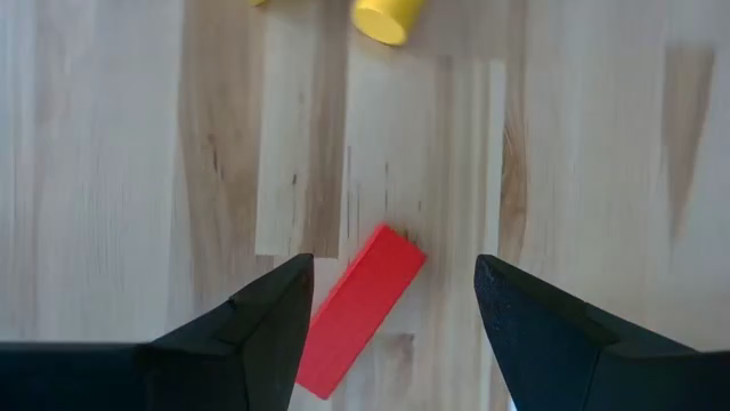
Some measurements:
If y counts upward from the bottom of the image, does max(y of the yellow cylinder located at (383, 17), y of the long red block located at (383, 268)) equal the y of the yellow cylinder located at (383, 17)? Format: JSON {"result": "yes"}
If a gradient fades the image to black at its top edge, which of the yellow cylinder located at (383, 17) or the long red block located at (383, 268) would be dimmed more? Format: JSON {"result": "the yellow cylinder"}
